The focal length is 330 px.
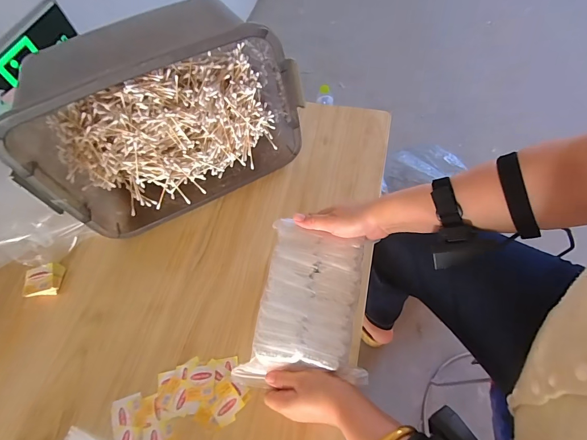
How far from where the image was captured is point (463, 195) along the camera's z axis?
0.361 metres

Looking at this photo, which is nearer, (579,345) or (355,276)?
(579,345)

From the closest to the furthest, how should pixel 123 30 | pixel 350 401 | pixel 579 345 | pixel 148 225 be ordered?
pixel 579 345, pixel 350 401, pixel 123 30, pixel 148 225

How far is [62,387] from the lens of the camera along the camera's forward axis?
50.3 centimetres

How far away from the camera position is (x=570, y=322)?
0.667 ft

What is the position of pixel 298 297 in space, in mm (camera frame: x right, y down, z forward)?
(8, 100, 430)

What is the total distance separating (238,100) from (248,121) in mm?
39

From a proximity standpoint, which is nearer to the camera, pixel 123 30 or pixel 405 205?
pixel 405 205

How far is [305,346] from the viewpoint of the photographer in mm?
398

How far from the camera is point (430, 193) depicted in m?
0.374

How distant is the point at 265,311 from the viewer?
43.0 centimetres

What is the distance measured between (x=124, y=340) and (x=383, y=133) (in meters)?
0.560

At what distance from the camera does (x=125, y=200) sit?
0.627m

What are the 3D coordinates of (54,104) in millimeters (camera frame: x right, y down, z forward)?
(-265, -129, 398)

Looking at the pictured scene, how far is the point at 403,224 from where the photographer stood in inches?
16.26

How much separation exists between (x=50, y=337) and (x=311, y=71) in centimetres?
134.6

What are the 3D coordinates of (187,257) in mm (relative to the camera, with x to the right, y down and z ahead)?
(-172, 62, 568)

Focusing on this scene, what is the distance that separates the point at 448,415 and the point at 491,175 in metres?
0.257

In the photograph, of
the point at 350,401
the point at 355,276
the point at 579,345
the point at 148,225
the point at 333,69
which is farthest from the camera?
the point at 333,69

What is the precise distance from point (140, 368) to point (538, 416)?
0.481m

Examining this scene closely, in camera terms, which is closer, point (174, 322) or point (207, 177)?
point (174, 322)

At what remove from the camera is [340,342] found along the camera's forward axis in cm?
40.0

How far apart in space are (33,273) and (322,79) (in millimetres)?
1299
